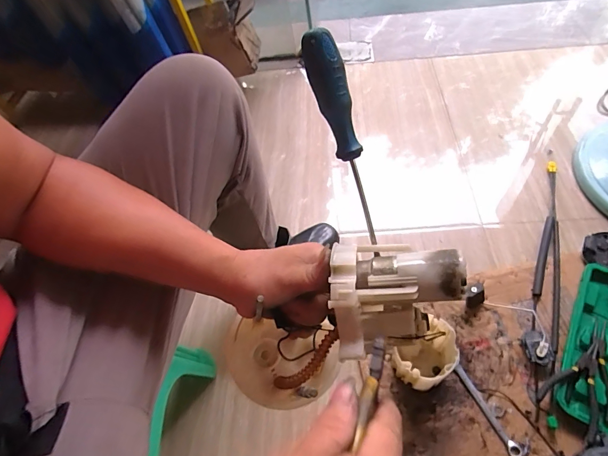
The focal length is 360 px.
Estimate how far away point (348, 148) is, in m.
0.274
